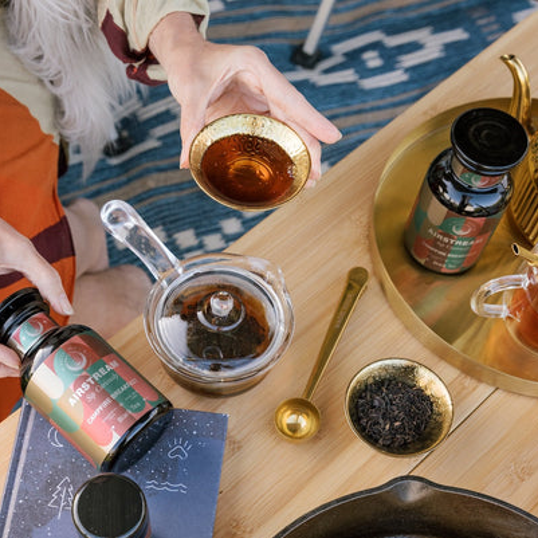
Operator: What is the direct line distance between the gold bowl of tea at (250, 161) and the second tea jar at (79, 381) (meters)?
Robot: around 0.243m
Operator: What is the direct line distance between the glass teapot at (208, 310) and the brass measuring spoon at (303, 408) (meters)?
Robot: around 0.110m
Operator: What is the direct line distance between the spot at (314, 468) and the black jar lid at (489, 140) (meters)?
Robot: around 0.287m
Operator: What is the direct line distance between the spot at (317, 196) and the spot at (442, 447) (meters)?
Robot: around 0.248m
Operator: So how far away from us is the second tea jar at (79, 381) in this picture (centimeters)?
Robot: around 77.3cm
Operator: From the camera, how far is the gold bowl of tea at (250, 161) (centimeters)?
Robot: around 88.0cm
